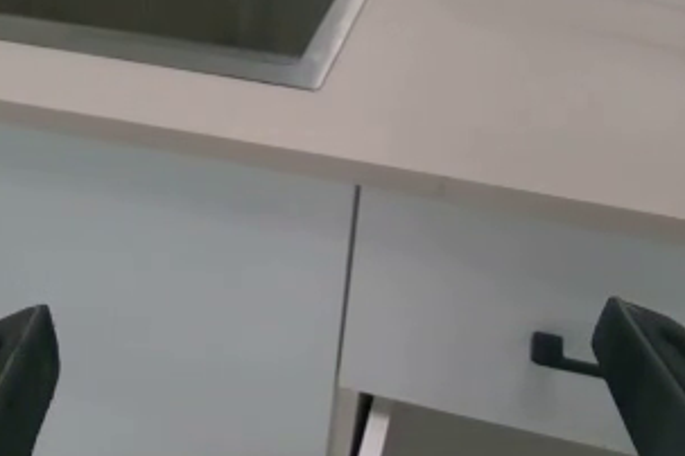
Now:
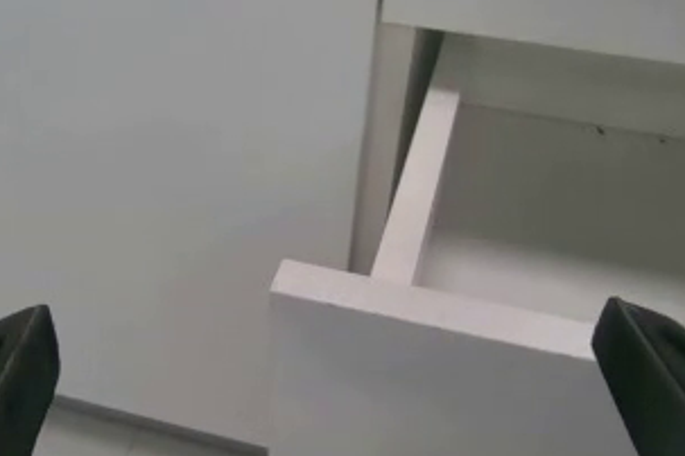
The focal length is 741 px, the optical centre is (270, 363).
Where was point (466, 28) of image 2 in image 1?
[390, 393]
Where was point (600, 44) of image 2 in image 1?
[470, 411]
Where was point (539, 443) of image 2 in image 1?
out of view
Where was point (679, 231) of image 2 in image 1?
[552, 451]
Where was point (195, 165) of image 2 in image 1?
[216, 429]
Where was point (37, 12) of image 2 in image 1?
[114, 349]
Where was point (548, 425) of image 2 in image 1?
out of view
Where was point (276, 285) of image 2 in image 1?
out of view
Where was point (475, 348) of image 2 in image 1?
out of view
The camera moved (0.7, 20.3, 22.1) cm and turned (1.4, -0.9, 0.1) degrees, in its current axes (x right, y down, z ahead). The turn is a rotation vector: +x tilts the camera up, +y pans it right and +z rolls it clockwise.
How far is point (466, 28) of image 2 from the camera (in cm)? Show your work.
In image 1: (390, 393)
Lens distortion: small
Corrected for the turn = (390, 393) rotated by (-1.4, 0.9, -0.1) degrees = (402, 411)
Disparity in y = 411 - 28 = 383 px
Pixels from centre = 411 - 363 = 48 px
Depth = (focal length * move down - pixels from centre * move ahead) / disparity = (741 * 20.3 - 48 * 22.1) / 383 = (15042.3 - 1060.8) / 383 = 13981.5 / 383 = 36.5 cm
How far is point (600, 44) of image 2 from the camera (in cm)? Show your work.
In image 1: (470, 411)
Lens distortion: small
Corrected for the turn = (470, 411) rotated by (-1.4, 0.9, -0.1) degrees = (483, 429)
Disparity in y = 429 - 44 = 385 px
Pixels from centre = 429 - 363 = 66 px
Depth = (focal length * move down - pixels from centre * move ahead) / disparity = (741 * 20.3 - 66 * 22.1) / 385 = (15042.3 - 1458.6) / 385 = 13583.7 / 385 = 35.3 cm
